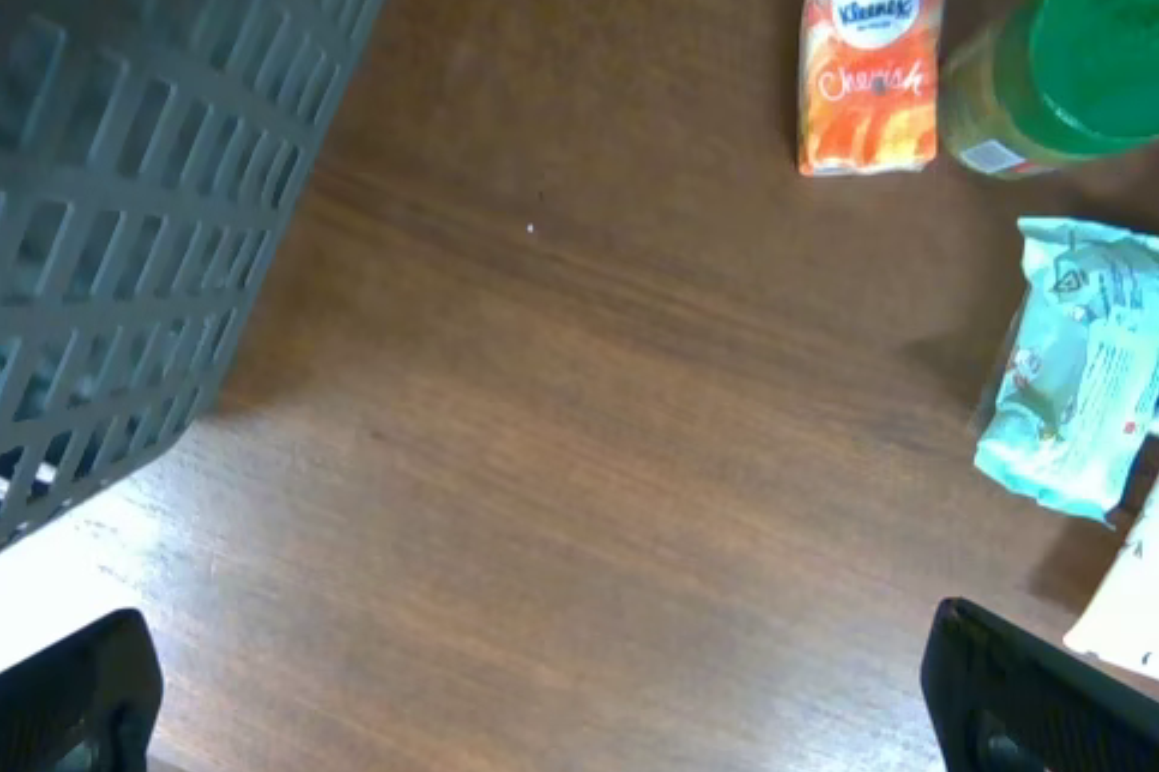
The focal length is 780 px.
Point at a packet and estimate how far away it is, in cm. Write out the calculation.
Position in the image: (872, 17)
Edge pixels: (803, 72), (937, 76)
Apparent size = √((937 - 803)² + (76 - 72)²) = 134 px
Actual size ≈ 5.3 cm
Distance = focal length · actual size / apparent size = 780 · 5.3 / 134 = 30.9 cm
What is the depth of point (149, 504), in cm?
39.2
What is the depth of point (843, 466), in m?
0.357
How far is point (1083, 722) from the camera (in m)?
0.068
